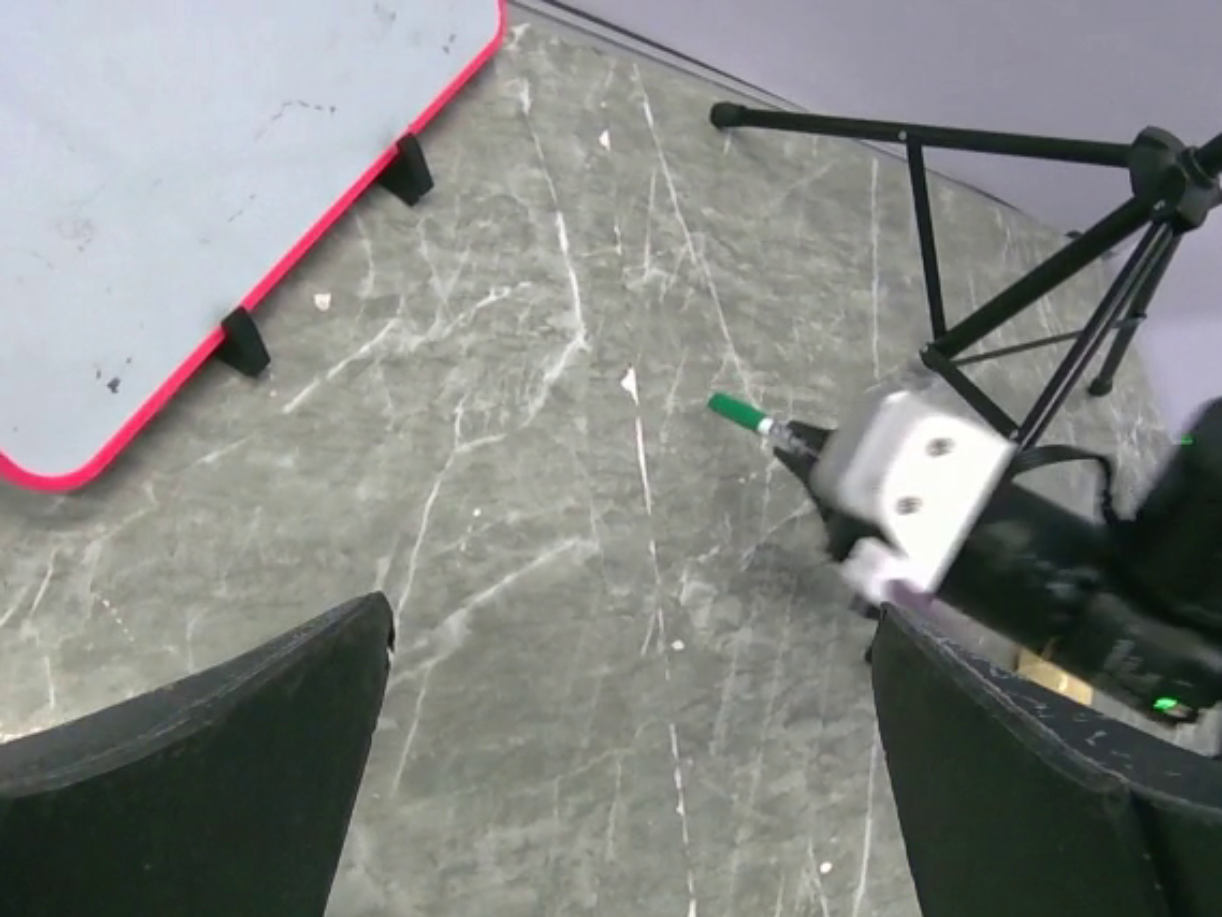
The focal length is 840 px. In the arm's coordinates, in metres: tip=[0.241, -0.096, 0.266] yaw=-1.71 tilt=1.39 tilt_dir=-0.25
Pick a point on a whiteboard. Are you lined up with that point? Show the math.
Whiteboard: at (172, 149)
Spot straight below the gripper: (347, 806)
Error right in the image ≈ -0.128 m
Error up in the image ≈ 0.237 m
Image right, in the arm's axes = (cos(yaw), sin(yaw)) = (cos(-1.71), sin(-1.71)) = (-0.139, -0.990)
Image up, in the arm's axes = (-sin(yaw), cos(yaw)) = (0.990, -0.139)
Move = error right × image right + error up × image up = -0.128 × (-0.139, -0.990) + 0.237 × (0.990, -0.139) = (0.252, 0.094) m
New position = tip + move = (0.241, -0.096) + (0.252, 0.094) = (0.493, -0.002) m
Length of the move = √(0.252² + 0.094²) = 0.269 m
Lined up (within 0.02 m)? 0.269 ≥ 0.02, so no
